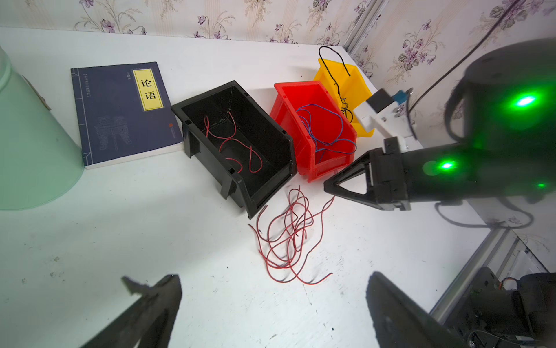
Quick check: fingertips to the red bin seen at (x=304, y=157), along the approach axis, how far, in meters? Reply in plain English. To be level with the red bin seen at (x=304, y=157), the gripper must still advance 0.265 meters.
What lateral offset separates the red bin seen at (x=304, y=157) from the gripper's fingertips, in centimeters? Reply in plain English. Lining my fingers up with the red bin seen at (x=304, y=157) takes a sideways move of 5.4 centimeters to the right.
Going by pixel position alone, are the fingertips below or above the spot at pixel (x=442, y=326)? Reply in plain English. The fingertips appear above the spot at pixel (x=442, y=326) in the 2D image.
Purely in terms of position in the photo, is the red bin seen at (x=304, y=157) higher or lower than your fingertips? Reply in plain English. In the photo, the red bin seen at (x=304, y=157) appears higher than the fingertips.
